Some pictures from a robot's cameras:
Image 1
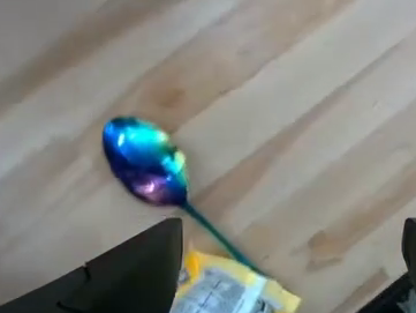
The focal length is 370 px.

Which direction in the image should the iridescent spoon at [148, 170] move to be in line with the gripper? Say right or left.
right
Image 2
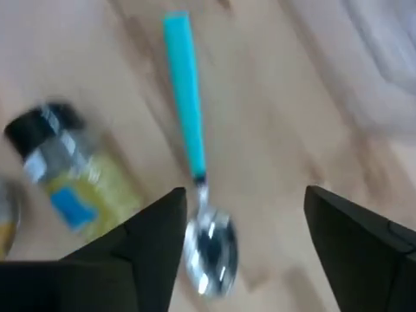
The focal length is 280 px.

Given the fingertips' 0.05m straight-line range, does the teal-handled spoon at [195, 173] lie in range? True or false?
False.
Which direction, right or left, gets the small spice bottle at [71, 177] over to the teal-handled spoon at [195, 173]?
right
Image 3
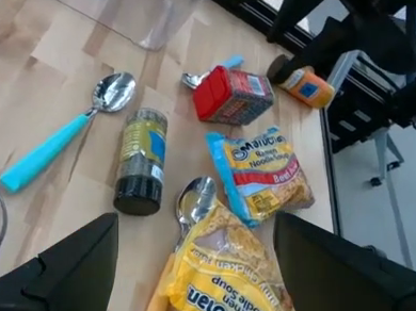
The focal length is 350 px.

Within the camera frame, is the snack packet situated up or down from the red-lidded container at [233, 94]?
down
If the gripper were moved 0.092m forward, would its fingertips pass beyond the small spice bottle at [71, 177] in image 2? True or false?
True.
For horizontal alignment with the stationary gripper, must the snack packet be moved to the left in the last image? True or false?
True.
